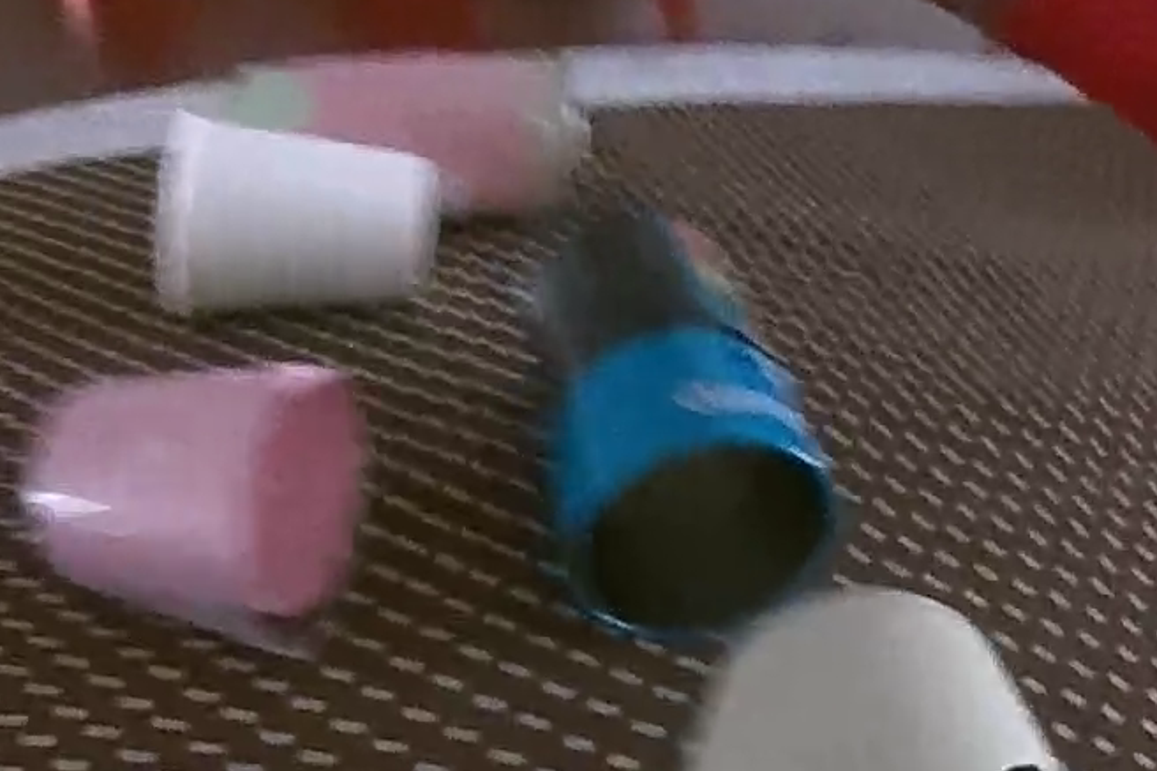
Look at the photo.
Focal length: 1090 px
Measure the width of the pink cup at (212, 493) from the image.
[a] 3.6 inches
[b] 1.5 inches
[c] 2.3 inches
=> c
